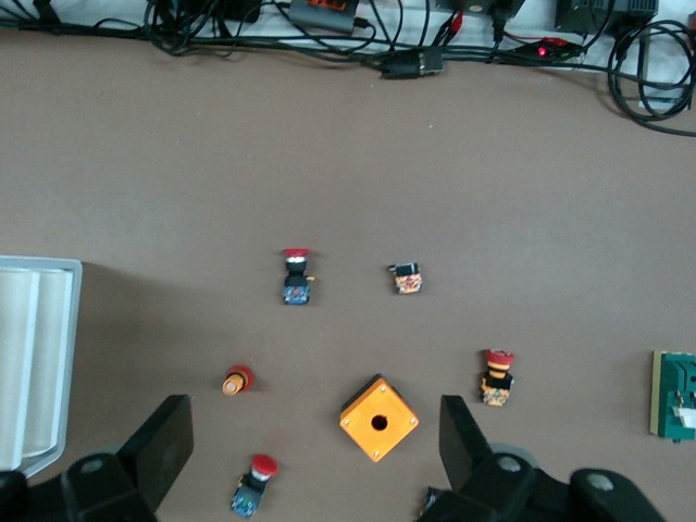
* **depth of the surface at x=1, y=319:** 49.7 cm
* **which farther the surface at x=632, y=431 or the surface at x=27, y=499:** the surface at x=632, y=431
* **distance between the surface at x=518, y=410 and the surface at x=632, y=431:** 17.2 cm
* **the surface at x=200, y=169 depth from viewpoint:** 61.5 cm
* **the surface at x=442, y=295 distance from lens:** 61.4 cm
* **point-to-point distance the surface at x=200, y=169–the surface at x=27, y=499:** 57.1 cm
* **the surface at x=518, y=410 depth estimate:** 61.2 cm
